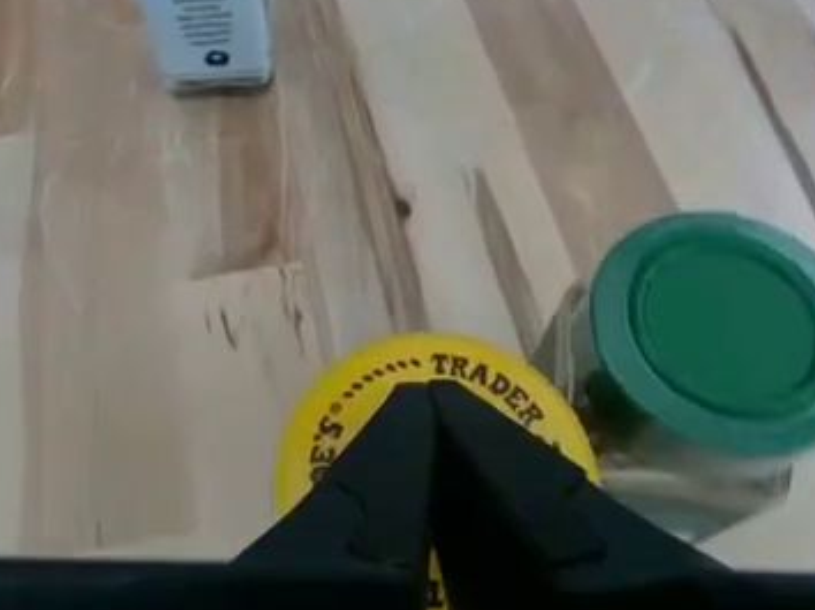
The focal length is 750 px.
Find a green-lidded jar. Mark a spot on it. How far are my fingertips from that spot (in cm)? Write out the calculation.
Where the fingertips would meet: pixel (407, 424), depth: about 11.0 cm
Green-lidded jar: pixel (707, 357), depth: about 12.1 cm
Forward = object depth - fingertip depth = 12.1 - 11.0 = 1.1 cm
Right of the fingertips: about 5.1 cm
Down from the fingertips: about -0.9 cm
Distance = sqrt(forward^2 + right^2 + down^2) = sqrt(1.1^2 + 5.1^2 + (-0.9)^2) = 5.3 cm
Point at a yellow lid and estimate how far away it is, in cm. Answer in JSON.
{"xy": [415, 357], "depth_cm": 12.0}
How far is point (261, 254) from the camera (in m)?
0.259
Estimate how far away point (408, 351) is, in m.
0.120
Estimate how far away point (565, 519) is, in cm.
6.5
